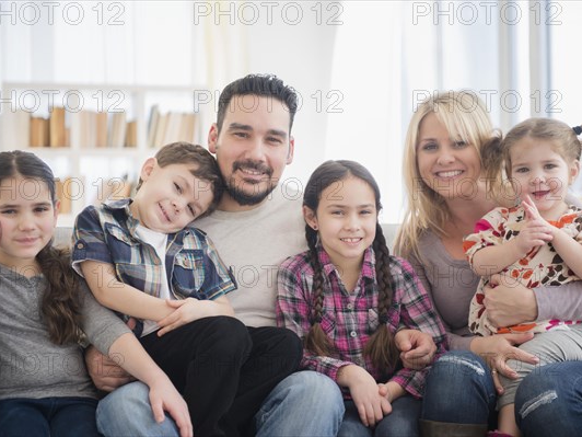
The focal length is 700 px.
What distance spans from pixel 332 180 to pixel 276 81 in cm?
35

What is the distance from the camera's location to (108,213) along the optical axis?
1.73 m

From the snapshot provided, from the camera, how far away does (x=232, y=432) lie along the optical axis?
4.90 feet

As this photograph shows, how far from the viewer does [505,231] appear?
5.85ft

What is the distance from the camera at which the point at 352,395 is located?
1572 mm

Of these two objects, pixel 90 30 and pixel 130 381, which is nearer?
pixel 130 381

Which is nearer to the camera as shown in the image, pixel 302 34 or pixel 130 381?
pixel 130 381

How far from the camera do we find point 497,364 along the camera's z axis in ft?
5.19

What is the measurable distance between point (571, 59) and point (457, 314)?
2.25 metres

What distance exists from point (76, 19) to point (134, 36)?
0.41m

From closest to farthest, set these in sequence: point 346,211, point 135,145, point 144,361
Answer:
point 144,361 < point 346,211 < point 135,145

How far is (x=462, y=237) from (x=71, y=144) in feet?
10.6

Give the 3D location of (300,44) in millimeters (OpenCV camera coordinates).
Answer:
(69, -1280, 5183)

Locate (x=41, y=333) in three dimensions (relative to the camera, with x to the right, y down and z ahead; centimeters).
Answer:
(-57, 26, 161)

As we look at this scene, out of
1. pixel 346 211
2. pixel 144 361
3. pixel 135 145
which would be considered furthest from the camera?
pixel 135 145

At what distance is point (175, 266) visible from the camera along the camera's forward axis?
1717 mm

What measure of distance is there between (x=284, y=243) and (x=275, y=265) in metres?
0.07

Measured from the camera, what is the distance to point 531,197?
1.76 m

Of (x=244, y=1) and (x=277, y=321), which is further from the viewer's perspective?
(x=244, y=1)

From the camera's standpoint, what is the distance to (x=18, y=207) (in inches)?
63.8

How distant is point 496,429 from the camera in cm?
155

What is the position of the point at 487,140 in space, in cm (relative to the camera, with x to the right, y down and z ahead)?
(55, -22, 195)

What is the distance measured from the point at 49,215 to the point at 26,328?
26 centimetres
